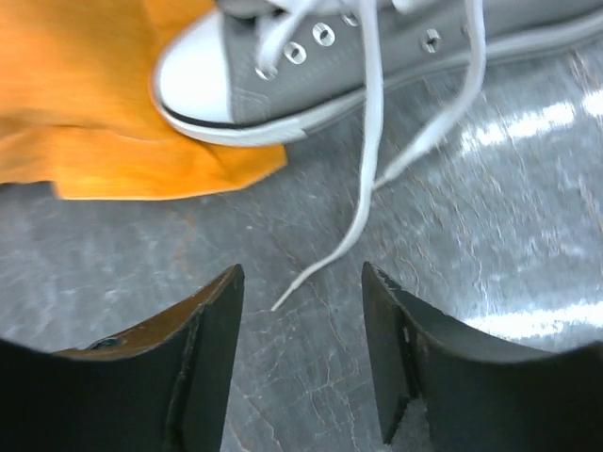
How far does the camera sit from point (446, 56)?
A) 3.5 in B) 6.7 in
B
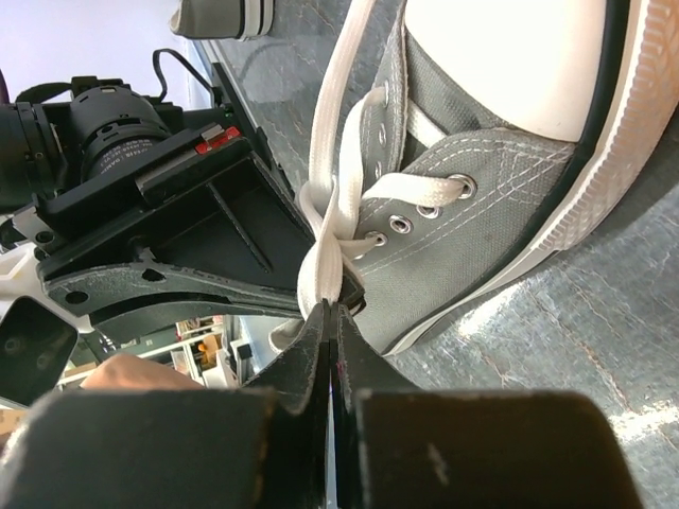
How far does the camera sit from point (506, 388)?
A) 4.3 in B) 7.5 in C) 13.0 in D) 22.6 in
B
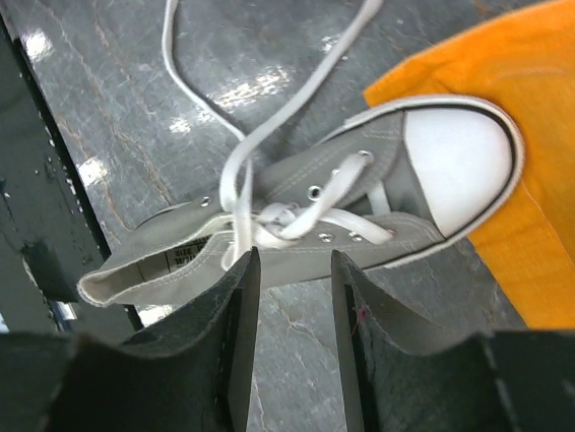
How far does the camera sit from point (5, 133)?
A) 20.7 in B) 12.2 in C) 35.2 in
B
